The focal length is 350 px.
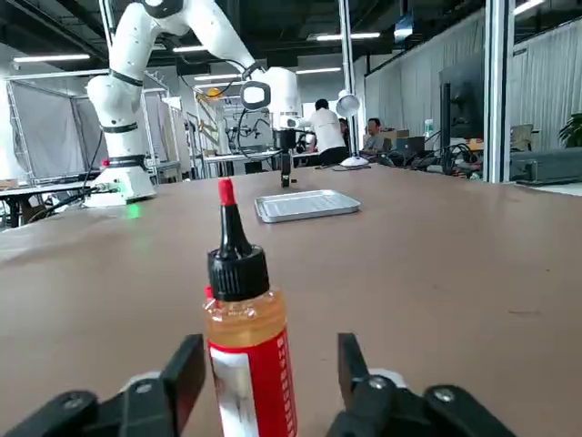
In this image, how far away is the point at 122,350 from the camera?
26.7cm

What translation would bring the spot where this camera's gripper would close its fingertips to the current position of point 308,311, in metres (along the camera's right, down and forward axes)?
(0.023, 0.024, 0.146)

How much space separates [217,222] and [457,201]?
469mm

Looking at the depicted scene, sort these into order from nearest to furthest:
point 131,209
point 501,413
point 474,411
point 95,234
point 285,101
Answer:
1. point 474,411
2. point 501,413
3. point 95,234
4. point 131,209
5. point 285,101

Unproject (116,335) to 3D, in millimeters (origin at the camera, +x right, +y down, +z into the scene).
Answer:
(-146, 96, 292)

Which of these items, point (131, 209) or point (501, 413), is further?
point (131, 209)

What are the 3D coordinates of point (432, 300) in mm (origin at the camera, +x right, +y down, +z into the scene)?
(119, 69, 298)

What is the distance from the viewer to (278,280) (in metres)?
0.38

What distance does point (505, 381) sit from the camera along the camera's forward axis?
19.7 cm

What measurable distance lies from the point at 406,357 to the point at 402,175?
1.02 meters

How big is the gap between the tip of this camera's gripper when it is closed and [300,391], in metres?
0.07

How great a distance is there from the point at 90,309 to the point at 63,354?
0.267ft

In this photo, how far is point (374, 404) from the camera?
0.306 ft

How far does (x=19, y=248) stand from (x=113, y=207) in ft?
1.54

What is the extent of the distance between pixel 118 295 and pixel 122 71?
3.167 ft

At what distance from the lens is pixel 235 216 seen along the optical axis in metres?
0.13

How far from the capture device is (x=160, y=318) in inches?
12.45

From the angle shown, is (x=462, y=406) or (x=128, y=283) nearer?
(x=462, y=406)

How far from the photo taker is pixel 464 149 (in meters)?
1.16

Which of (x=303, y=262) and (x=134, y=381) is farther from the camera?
(x=303, y=262)

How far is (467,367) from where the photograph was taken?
21.1cm

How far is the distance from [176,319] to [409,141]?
62.82 inches

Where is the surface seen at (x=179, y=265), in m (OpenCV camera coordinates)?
(-0.147, 0.059, 0.458)

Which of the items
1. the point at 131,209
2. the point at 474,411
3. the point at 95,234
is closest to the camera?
the point at 474,411

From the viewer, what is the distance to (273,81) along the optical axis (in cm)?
105.3

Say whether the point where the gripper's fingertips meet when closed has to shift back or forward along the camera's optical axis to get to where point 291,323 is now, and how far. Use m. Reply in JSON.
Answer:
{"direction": "forward", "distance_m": 0.129}

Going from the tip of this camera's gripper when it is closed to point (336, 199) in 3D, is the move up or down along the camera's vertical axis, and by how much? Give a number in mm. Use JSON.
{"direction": "up", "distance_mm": 100}
